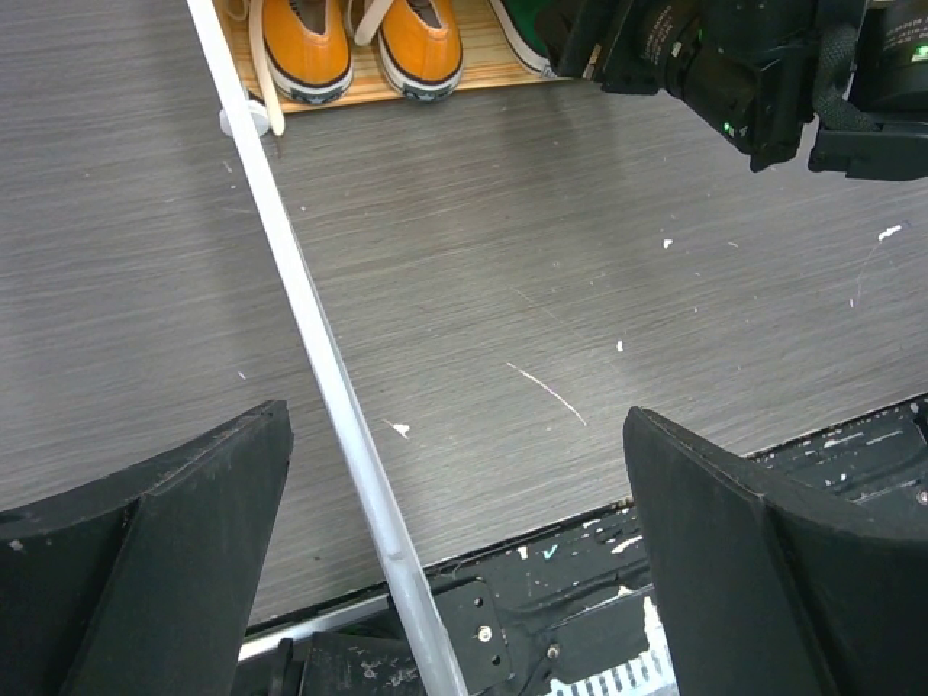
Input: Tapping the green shoe at pixel x=527, y=44 on its right side as the camera sees it: will that move the green shoe at pixel x=527, y=44 away from the orange shoe at pixel x=305, y=29?
1: yes 2: no
Output: 2
Input: Knock the orange shoe at pixel x=305, y=29 into the green shoe at pixel x=527, y=44: which way does the green shoe at pixel x=527, y=44 go on camera, right or left?
1: left 2: right
Output: 2
